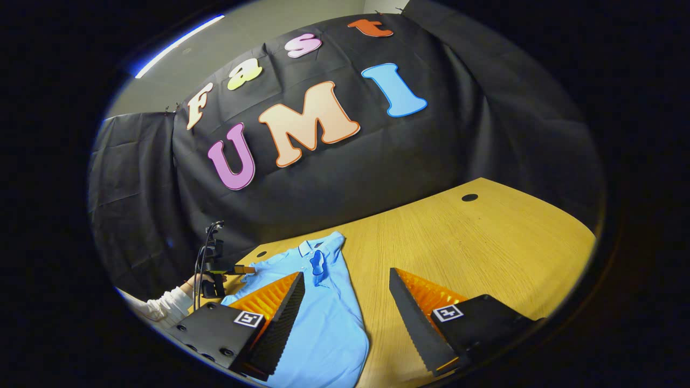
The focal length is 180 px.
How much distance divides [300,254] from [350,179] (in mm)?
353

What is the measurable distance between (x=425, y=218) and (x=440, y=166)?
0.275 m

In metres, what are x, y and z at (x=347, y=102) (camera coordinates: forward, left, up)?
(0.574, -0.008, 0.424)

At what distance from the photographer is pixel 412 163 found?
595 millimetres

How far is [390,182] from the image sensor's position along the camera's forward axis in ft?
2.064

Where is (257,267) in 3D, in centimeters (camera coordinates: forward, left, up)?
(53.1, 32.3, -28.5)

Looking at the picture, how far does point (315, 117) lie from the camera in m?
0.600

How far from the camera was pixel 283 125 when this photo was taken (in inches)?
24.26

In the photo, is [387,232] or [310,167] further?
[310,167]

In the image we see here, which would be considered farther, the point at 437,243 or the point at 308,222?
the point at 308,222

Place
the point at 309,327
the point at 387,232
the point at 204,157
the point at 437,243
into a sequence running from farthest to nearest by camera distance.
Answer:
the point at 204,157 → the point at 387,232 → the point at 437,243 → the point at 309,327

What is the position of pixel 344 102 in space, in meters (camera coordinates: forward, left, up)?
(0.576, 0.005, 0.426)

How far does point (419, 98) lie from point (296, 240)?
840mm

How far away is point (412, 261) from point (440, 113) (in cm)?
61.5

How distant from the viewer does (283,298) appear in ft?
0.306

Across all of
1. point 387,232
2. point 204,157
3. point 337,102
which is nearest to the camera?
point 387,232

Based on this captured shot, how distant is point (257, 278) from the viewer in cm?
44.4

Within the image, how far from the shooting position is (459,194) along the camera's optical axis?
1.679 feet

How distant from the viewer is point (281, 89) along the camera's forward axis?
593mm

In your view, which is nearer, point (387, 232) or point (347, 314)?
point (347, 314)

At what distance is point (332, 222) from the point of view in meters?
0.711

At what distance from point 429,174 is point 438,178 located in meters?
0.042

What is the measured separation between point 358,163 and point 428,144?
0.280 metres
